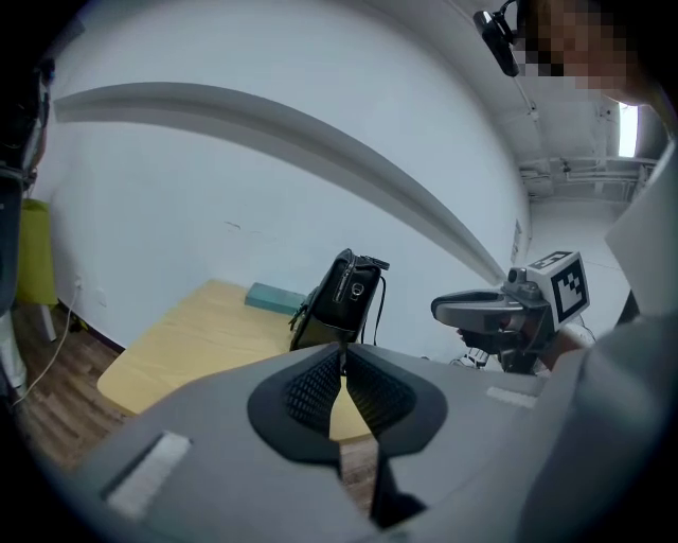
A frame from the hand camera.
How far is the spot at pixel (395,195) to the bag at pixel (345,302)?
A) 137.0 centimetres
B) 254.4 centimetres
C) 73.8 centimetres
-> C) 73.8 centimetres
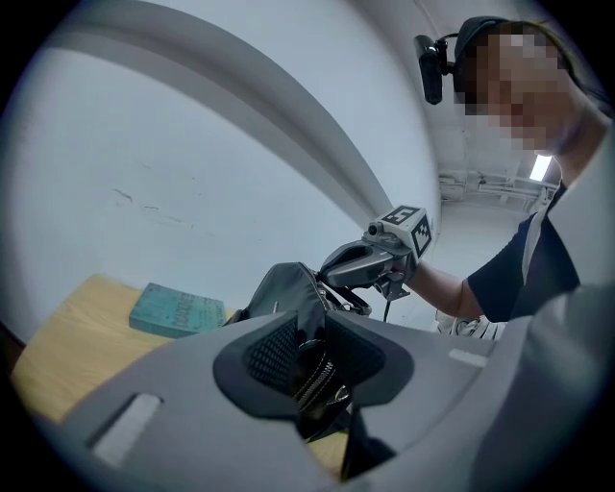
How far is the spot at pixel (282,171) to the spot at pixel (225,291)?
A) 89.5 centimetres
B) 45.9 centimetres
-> B) 45.9 centimetres
